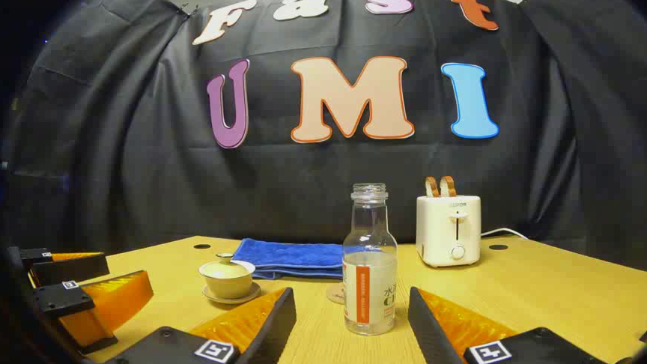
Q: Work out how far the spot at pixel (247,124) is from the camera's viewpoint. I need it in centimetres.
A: I'd estimate 69.4 cm.
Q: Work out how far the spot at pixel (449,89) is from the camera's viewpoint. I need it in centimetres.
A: I'd estimate 60.6 cm.
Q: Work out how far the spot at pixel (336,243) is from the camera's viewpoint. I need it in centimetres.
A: I'd estimate 71.5 cm.
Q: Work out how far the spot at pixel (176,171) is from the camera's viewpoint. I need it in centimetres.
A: I'd estimate 78.4 cm.
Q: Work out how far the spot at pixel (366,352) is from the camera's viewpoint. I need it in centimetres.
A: I'd estimate 18.6 cm.
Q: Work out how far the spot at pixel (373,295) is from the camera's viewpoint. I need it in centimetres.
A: I'd estimate 21.6 cm.
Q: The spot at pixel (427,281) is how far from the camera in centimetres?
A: 36.4 cm.
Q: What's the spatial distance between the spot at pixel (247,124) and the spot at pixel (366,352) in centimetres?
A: Close to 70.3 cm.
